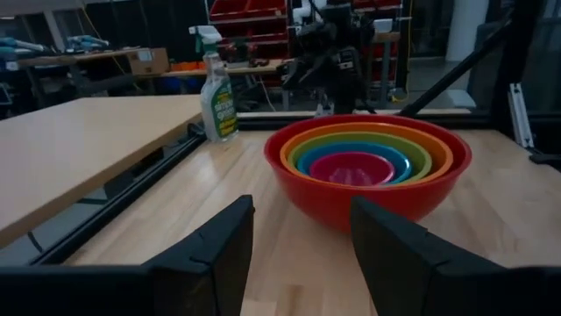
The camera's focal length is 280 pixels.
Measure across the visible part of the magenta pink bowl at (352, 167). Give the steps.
Real size ≈ 11.9 cm
Opposite edges: (309, 168), (394, 168)
Size in pixels = 394 - 309 = 85 px
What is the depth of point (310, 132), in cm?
47.2
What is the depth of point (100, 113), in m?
0.973
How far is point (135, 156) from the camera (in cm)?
62.1
